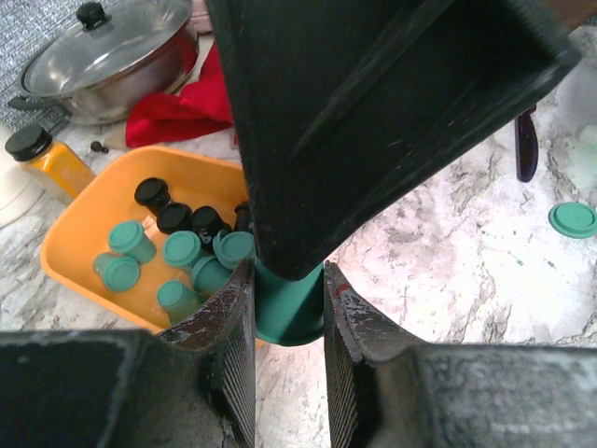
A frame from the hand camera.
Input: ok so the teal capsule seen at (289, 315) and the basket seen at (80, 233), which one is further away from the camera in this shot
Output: The basket is further.
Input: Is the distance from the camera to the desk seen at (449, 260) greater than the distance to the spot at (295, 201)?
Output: Yes
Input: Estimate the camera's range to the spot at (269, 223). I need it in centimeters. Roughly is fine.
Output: 10 centimeters.
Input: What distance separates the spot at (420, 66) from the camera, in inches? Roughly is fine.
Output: Its depth is about 3 inches.
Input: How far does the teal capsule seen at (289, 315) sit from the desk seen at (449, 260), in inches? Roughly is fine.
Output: About 9 inches, straight-line.
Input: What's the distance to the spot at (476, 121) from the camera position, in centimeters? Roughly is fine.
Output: The spot at (476, 121) sits about 7 centimeters away.
